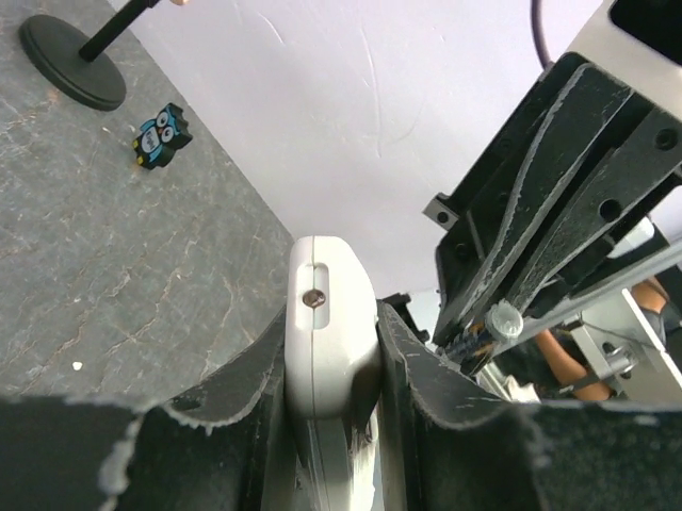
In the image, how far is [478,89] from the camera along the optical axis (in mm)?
710

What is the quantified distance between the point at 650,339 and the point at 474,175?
2.838ft

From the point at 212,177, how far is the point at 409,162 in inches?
12.60

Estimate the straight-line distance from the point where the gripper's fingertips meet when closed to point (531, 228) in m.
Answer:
0.080

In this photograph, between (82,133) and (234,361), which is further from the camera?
(82,133)

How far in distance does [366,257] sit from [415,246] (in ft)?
0.296

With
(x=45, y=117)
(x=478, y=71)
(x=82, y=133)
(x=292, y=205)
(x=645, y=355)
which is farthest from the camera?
(x=645, y=355)

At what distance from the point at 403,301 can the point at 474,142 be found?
1.202 feet

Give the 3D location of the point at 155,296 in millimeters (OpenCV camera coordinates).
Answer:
(-173, 38, 430)

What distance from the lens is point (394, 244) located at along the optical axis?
0.821 m

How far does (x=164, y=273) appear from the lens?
1.504ft

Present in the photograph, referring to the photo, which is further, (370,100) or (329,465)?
(370,100)

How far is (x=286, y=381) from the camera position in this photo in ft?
0.318

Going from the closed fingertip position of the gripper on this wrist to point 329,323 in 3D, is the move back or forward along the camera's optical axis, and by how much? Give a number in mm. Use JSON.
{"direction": "back", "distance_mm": 47}

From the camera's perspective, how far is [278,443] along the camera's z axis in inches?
3.47

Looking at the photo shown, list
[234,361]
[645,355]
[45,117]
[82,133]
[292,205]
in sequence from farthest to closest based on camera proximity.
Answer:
[645,355] > [292,205] > [82,133] > [45,117] > [234,361]

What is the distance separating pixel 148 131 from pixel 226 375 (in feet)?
1.632

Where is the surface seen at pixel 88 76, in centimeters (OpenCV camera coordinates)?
(-27.7, -19.7, 50.3)

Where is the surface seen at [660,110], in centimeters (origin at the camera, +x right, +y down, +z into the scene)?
(12.0, -5.5, 17.0)

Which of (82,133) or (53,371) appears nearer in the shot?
(53,371)

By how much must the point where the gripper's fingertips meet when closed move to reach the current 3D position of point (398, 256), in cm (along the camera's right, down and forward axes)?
(10.4, -1.9, 68.0)

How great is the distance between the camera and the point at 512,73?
696 millimetres

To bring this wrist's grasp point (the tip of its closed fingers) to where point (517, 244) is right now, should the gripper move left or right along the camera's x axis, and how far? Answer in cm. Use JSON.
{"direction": "right", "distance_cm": 6.5}

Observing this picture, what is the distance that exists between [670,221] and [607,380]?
413 mm

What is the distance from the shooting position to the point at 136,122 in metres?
0.562

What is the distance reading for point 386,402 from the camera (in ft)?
0.338

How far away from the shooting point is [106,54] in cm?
55.1
